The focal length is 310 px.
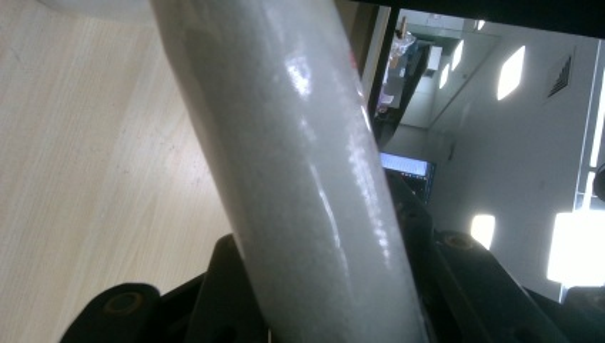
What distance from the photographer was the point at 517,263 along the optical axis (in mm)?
2682

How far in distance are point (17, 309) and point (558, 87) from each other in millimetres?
3473

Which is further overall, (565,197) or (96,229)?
(565,197)

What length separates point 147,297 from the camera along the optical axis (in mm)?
61

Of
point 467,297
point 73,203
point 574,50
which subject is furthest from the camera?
point 574,50

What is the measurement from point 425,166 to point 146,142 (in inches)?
147.51

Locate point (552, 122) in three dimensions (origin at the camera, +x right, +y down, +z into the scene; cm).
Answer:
(211.8, -41.6, 259.7)

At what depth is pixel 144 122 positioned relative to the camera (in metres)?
0.257

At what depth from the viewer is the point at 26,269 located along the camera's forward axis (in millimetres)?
187

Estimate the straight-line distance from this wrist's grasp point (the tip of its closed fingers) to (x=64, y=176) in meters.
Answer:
0.182

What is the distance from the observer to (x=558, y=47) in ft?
8.837

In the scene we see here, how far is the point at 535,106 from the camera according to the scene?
2794mm

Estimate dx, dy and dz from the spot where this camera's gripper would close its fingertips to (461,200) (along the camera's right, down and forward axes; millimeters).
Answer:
(1795, 325, 3382)

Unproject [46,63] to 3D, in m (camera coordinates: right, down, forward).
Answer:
(-0.142, -0.060, 0.171)

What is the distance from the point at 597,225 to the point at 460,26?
8.119 ft

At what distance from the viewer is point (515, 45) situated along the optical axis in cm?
316.4

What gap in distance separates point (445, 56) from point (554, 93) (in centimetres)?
129.1

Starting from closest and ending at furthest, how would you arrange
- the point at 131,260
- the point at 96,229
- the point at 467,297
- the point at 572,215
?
the point at 467,297
the point at 96,229
the point at 131,260
the point at 572,215

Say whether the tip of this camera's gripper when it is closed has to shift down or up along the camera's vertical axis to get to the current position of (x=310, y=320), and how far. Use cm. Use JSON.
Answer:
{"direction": "down", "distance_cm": 2.0}

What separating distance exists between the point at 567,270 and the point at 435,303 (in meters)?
2.996

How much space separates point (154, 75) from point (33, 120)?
0.103m

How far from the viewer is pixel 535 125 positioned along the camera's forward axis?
2755 mm

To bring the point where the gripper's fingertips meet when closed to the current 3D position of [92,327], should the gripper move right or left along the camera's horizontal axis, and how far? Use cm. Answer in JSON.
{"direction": "left", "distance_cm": 4.5}

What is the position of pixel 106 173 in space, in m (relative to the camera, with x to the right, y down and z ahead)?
(-0.146, 0.002, 0.230)

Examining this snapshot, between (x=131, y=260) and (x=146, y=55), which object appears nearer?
(x=146, y=55)

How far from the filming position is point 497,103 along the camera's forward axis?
127.79 inches

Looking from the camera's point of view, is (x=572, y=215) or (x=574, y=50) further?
(x=574, y=50)
